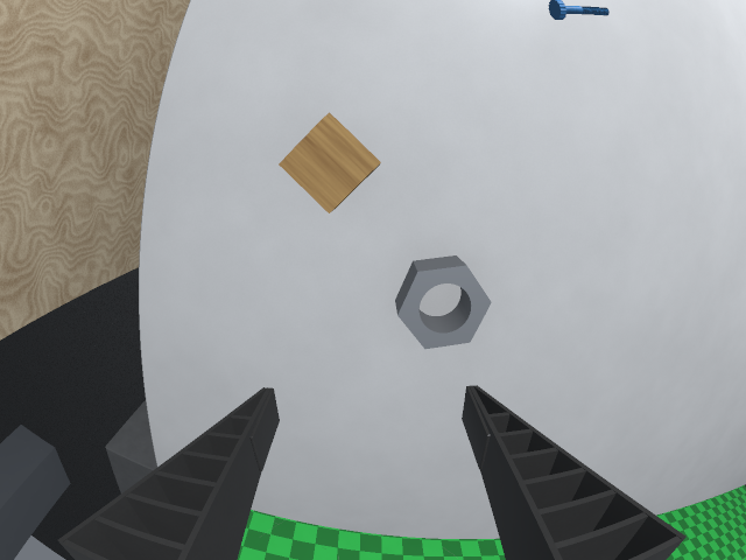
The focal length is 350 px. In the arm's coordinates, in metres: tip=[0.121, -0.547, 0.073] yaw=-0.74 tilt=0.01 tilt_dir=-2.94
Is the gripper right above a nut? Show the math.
Nut: at (448, 323)
Spot straight below the gripper: (371, 333)
Error right in the image: about 0.038 m
Error up in the image: about 0.010 m
Image right, in the arm's axes = (cos(yaw), sin(yaw)) = (cos(-0.74), sin(-0.74)) = (0.738, -0.674)
Image up, in the arm's axes = (-sin(yaw), cos(yaw)) = (0.674, 0.738)
Move = error right * image right + error up * image up = 0.038 * (0.738, -0.674) + 0.010 * (0.674, 0.738) = (0.035, -0.018) m
New position = tip + move = (0.121, -0.547) + (0.035, -0.018) = (0.156, -0.565) m
Length of the move = sqrt(0.035^2 + (-0.018)^2) = 0.039 m
Lined up (within 0.02 m)? 0.039 >= 0.02, so no
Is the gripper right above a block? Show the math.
Block: at (329, 162)
Spot straight below the gripper: (371, 333)
Error right in the image: about -0.015 m
Error up in the image: about 0.086 m
Image right, in the arm's axes = (cos(yaw), sin(yaw)) = (cos(-0.74), sin(-0.74)) = (0.738, -0.674)
Image up, in the arm's axes = (-sin(yaw), cos(yaw)) = (0.674, 0.738)
Move = error right * image right + error up * image up = -0.015 * (0.738, -0.674) + 0.086 * (0.674, 0.738) = (0.047, 0.074) m
New position = tip + move = (0.121, -0.547) + (0.047, 0.074) = (0.168, -0.473) m
Length of the move = sqrt(0.047^2 + 0.074^2) = 0.088 m
Lined up (within 0.02 m)? 0.088 >= 0.02, so no
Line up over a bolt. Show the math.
Bolt: at (560, 9)
Spot straight below the gripper: (371, 333)
Error right in the image: about 0.098 m
Error up in the image: about 0.175 m
Image right, in the arm's axes = (cos(yaw), sin(yaw)) = (cos(-0.74), sin(-0.74)) = (0.738, -0.674)
Image up, in the arm's axes = (-sin(yaw), cos(yaw)) = (0.674, 0.738)
Move = error right * image right + error up * image up = 0.098 * (0.738, -0.674) + 0.175 * (0.674, 0.738) = (0.190, 0.063) m
New position = tip + move = (0.121, -0.547) + (0.190, 0.063) = (0.311, -0.484) m
Length of the move = sqrt(0.190^2 + 0.063^2) = 0.200 m
Already lined up (within 0.02 m)? 0.200 >= 0.02, so no
